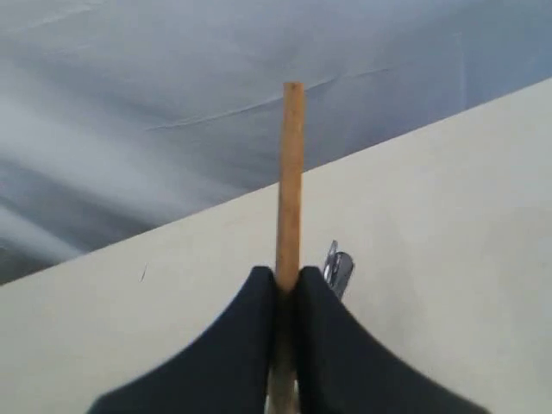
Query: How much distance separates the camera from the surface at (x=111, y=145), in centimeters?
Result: 79.1 centimeters
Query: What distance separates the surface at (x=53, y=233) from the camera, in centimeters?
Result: 97.8 centimeters
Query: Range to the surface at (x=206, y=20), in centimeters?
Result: 62.3 centimeters
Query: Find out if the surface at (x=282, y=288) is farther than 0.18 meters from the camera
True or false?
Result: False
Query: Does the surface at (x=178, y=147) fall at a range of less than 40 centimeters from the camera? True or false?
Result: False
